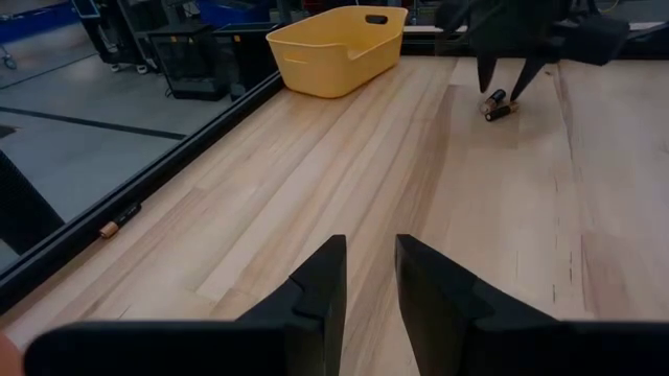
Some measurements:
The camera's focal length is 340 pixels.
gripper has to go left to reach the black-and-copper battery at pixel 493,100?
No.
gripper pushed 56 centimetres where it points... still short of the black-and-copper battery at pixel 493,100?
No.
